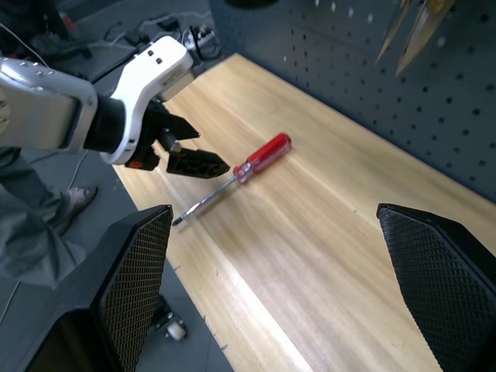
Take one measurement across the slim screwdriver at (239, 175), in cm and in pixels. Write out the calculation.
Actual span: about 18.0 cm
Edges: (174, 225), (290, 138)
Span in pixels = sqrt((290 - 174)^2 + (225 - 138)^2) = 145 px
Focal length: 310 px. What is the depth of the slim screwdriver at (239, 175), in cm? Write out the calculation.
Distance from the camera = focal length * actual span / span in pixels = 310 * 18.0 / 145 = 38.5 cm
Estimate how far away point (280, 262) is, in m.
0.314
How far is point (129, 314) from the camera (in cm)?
6.9
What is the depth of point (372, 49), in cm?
31.1
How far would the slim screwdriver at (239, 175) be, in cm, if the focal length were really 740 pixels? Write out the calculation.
Distance from the camera = focal length * actual span / span in pixels = 740 * 18.0 / 145 = 91.9 cm
